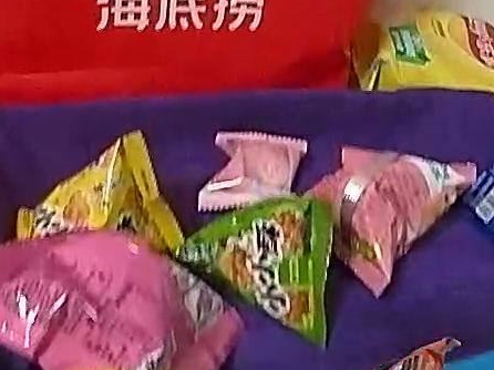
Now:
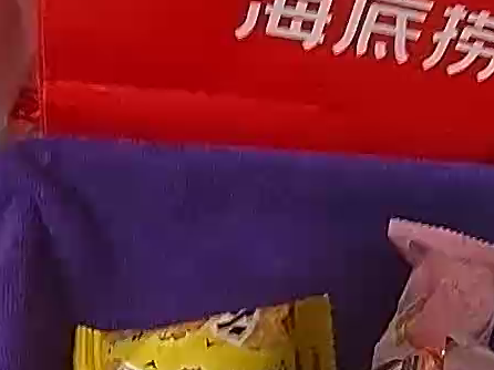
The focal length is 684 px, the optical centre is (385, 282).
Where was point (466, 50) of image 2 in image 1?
[237, 12]
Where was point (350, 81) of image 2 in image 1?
[170, 45]
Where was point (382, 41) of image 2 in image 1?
[184, 16]
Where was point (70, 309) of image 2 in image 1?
[14, 200]
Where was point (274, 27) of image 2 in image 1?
[118, 20]
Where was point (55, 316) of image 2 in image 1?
[5, 204]
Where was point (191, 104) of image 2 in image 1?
[79, 77]
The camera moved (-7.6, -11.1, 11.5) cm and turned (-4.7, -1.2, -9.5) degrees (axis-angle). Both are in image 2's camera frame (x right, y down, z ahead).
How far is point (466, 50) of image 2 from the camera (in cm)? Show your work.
Same point in image 1: (237, 12)
Lens distortion: too large to triangulate
Depth by eye ≈ 22.9 cm
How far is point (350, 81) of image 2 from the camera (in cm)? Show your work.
Same point in image 1: (170, 45)
Lens distortion: too large to triangulate
Depth by eye ≈ 23.3 cm
